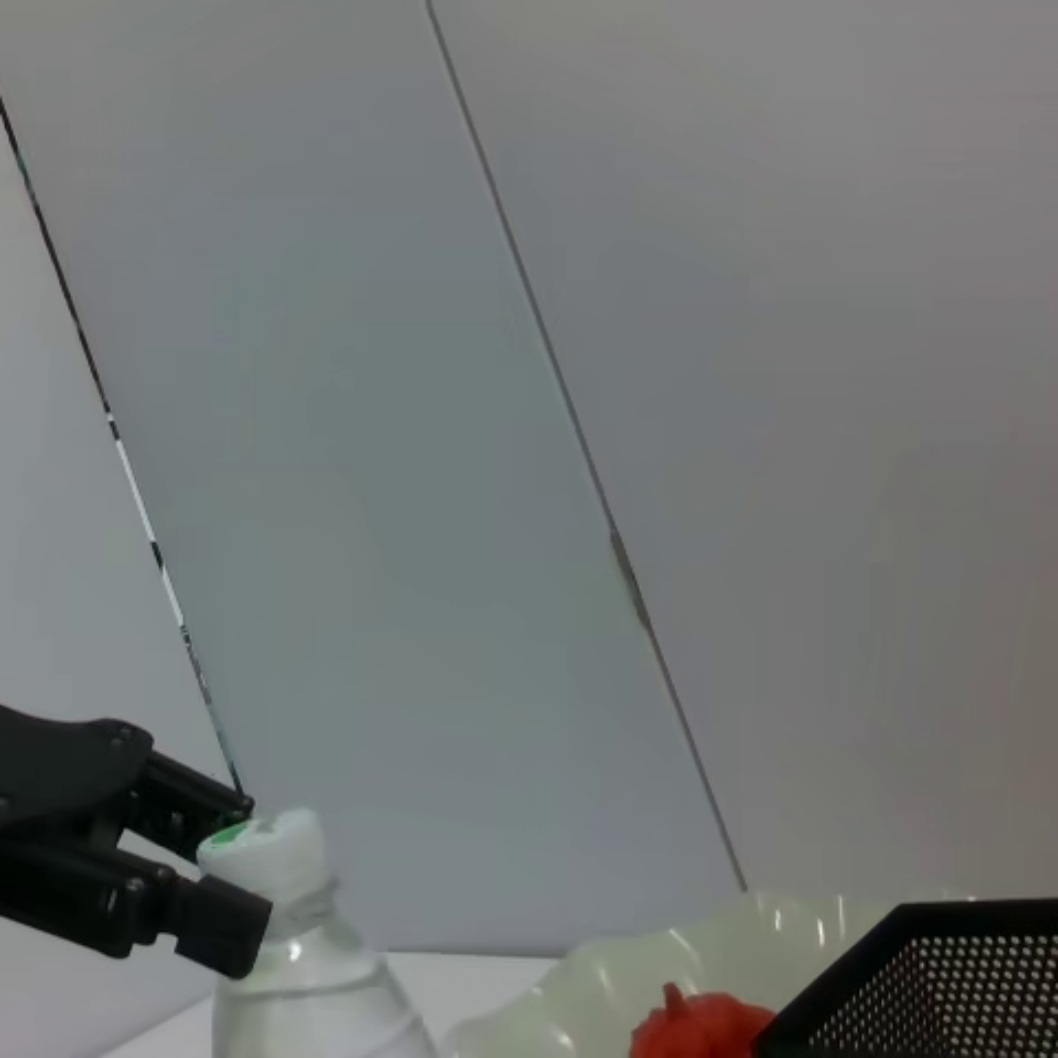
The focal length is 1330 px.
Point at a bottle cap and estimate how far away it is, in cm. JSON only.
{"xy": [272, 858], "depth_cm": 32.2}
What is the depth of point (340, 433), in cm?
77.7
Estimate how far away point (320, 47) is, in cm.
71.5
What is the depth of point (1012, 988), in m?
0.313
